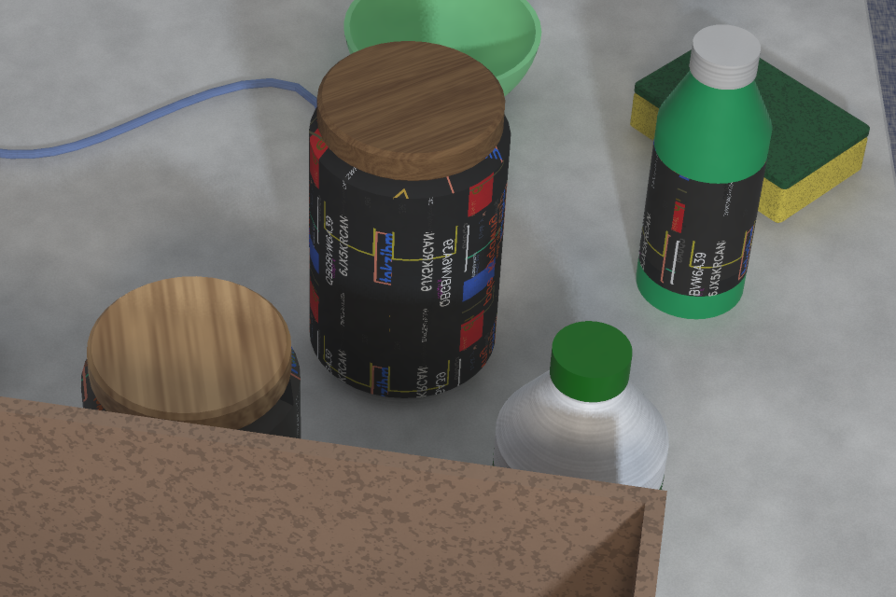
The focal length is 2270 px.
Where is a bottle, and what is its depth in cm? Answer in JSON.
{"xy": [706, 179], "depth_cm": 102.0}
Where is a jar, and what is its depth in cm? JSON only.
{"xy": [406, 217], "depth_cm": 95.1}
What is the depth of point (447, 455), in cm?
101.0
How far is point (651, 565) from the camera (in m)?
0.75
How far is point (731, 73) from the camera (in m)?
0.99
